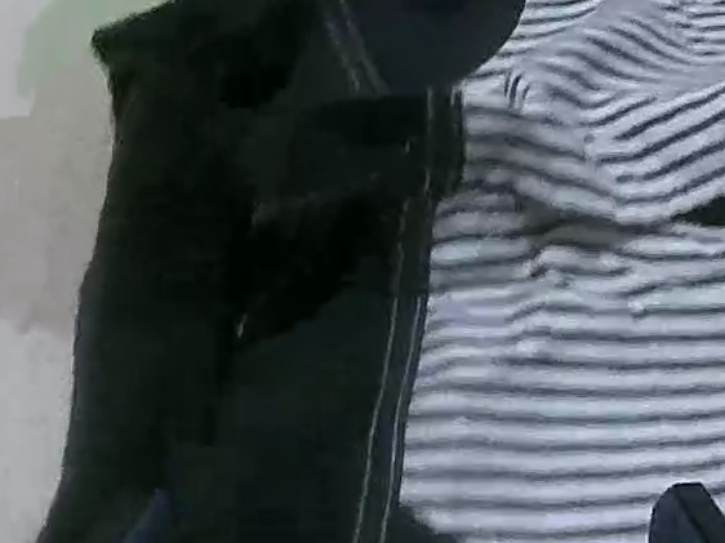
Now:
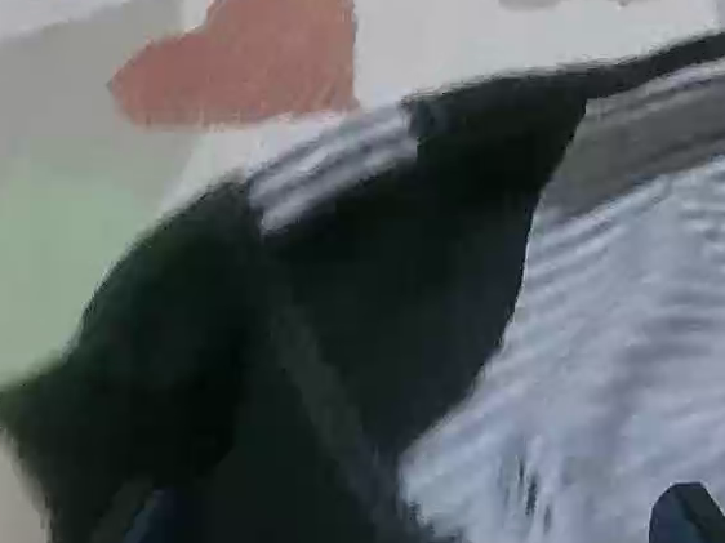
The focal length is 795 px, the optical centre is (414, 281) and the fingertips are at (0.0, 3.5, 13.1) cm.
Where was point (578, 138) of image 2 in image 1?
out of view
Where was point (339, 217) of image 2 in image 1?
out of view
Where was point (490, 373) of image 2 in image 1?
[490, 64]
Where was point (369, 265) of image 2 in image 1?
out of view
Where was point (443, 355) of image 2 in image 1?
[454, 52]
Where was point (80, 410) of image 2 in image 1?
[168, 38]
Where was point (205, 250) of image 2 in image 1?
out of view
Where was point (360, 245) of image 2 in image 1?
out of view
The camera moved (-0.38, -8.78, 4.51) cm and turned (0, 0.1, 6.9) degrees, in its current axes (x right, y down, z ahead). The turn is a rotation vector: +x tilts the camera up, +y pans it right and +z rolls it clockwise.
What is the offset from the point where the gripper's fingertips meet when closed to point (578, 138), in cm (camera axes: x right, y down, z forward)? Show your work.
In image 1: out of view, so can't triangulate
Depth by eye: about 19.2 cm
Right of the camera: about 4.1 cm
Down from the camera: about -3.6 cm
From the fingertips = (right, down, depth) - fingertips = (4.1, -3.6, 19.2) - (0.0, 3.5, 13.1) = (4.1, -7.1, 6.1) cm
Between the fingers? no
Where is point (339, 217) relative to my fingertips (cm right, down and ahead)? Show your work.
In image 1: out of view, so can't triangulate
Depth by eye: about 18.0 cm
Right of the camera = (x - centre x) * depth / focal length = (339 - 414) * 18.0 / 795 = -1.7 cm
Down from the camera = (y - centre y) * depth / focal length = (217 - 281) * 18.0 / 795 = -1.4 cm
From the fingertips = (right, down, depth) - fingertips = (-1.7, -1.4, 18.0) - (0.0, 3.5, 13.1) = (-1.7, -4.9, 4.9) cm
Between the fingers? no
